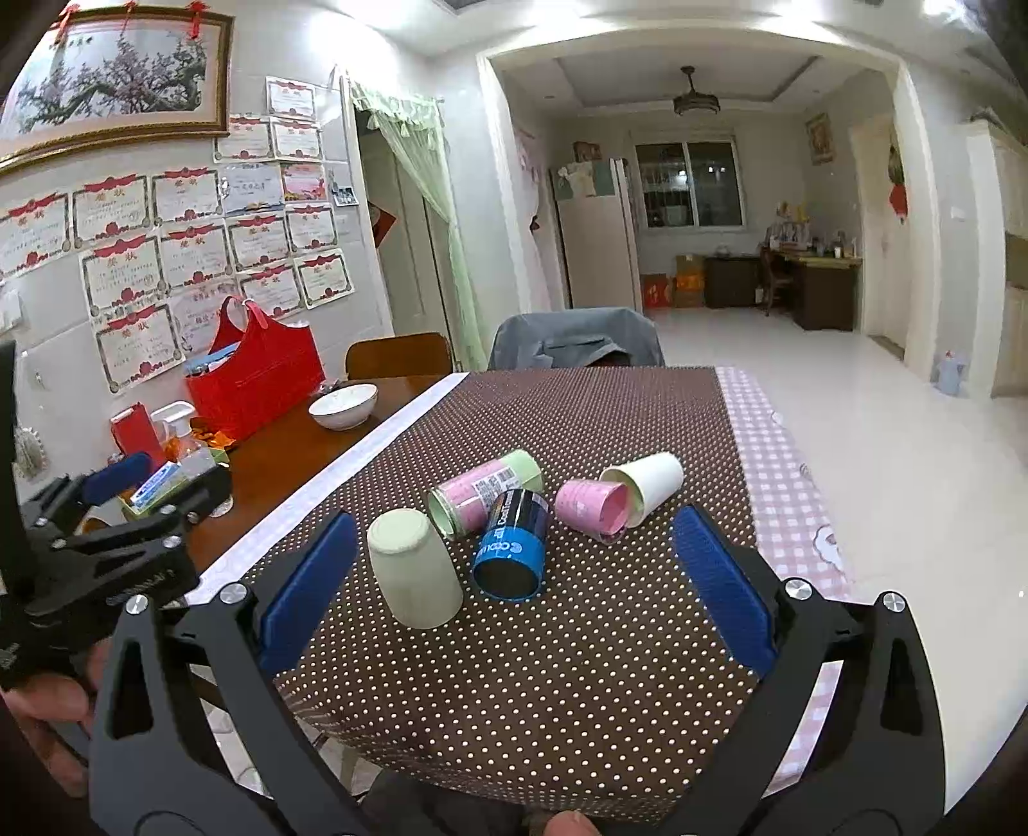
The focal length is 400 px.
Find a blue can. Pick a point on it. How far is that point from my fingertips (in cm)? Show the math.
Where the fingertips would meet: pixel (518, 508), depth ≈ 12.9 cm
Blue can: pixel (508, 567), depth ≈ 34.0 cm
Forward = object depth − fingertip depth = 34.0 − 12.9 = 21.1 cm
Right of the fingertips ≈ -0.7 cm
Down from the fingertips ≈ 11.7 cm
Total distance = √(forward² + right² + down²) = √(21.1² + (-0.7)² + 11.7²) = 24.1 cm
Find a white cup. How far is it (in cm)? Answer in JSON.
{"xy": [412, 564], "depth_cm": 30.8}
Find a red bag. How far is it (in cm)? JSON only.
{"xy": [273, 370], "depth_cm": 98.0}
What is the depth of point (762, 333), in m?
3.185
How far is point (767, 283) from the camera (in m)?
3.739
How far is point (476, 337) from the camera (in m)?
2.703
